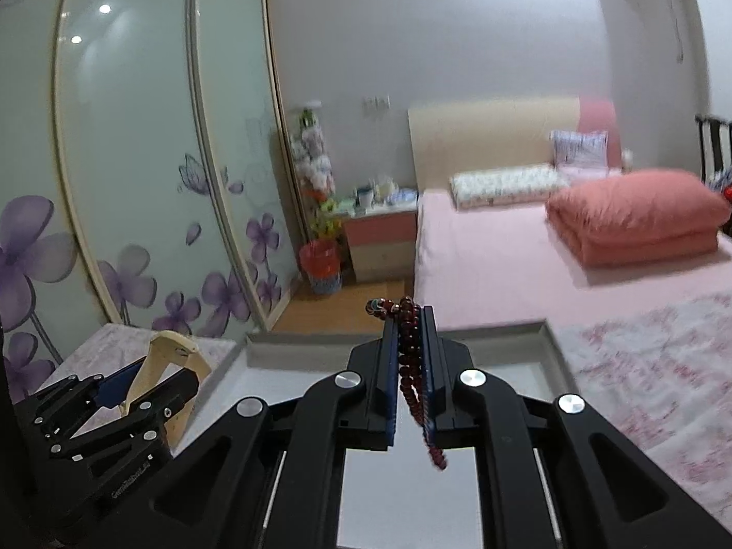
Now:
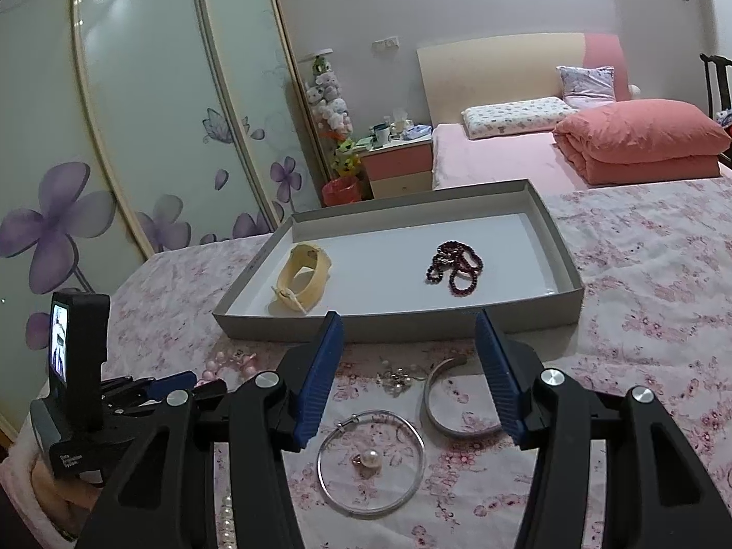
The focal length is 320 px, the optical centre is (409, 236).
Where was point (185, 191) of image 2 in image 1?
[153, 243]
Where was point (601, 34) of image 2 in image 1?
[596, 98]
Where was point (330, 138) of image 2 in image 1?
[311, 198]
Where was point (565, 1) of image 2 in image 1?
[561, 64]
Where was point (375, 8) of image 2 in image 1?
[368, 62]
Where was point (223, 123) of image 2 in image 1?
[200, 172]
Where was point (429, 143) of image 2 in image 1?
[414, 212]
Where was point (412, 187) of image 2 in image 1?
[392, 256]
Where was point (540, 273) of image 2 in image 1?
hidden
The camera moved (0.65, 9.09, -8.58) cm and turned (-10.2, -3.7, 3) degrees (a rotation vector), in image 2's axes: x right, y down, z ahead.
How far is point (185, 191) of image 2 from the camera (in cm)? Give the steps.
Match in image 1: (153, 243)
Lens distortion: too large to triangulate
Estimated depth ≈ 105.3 cm
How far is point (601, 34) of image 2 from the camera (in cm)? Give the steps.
Match in image 1: (596, 98)
Lens distortion: too large to triangulate
Estimated depth ≈ 158.5 cm
